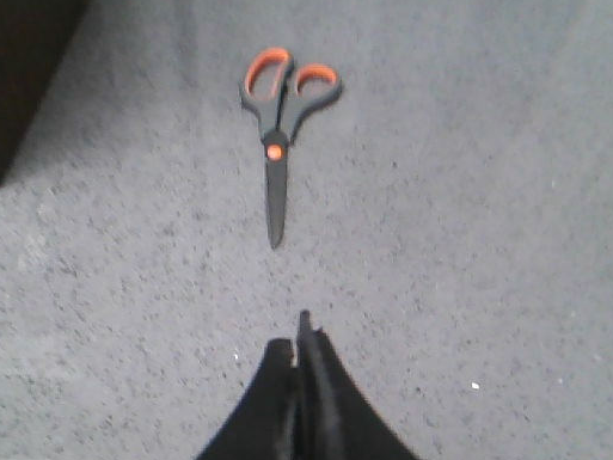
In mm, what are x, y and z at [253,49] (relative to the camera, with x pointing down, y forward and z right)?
(-153, 496, -45)

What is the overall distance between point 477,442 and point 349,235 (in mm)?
141

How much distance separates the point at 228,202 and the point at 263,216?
26 millimetres

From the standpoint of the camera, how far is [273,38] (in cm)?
50.9

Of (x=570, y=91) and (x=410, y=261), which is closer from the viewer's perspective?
(x=410, y=261)

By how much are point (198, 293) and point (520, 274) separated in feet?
0.66

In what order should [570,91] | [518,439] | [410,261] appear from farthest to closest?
[570,91]
[410,261]
[518,439]

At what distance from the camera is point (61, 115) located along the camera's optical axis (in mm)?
424

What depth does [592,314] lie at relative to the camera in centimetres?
36.2

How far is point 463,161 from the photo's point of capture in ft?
1.42

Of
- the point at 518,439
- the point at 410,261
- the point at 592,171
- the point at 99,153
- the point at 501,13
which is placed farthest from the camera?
the point at 501,13

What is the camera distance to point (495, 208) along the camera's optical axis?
40.8 cm

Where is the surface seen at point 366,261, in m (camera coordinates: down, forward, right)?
(0.019, 0.370, 0.037)

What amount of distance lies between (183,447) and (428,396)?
13.0cm

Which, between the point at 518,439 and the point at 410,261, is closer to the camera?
the point at 518,439

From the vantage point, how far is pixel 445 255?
0.38 metres

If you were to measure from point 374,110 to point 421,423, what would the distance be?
0.25m

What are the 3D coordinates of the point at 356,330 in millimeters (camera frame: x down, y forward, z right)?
(57, 339, 29)

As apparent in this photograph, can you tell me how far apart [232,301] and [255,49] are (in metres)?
0.25

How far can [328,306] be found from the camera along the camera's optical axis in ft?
1.14

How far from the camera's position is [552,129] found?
1.527ft

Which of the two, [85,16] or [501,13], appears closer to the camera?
[85,16]

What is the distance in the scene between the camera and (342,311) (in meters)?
0.35
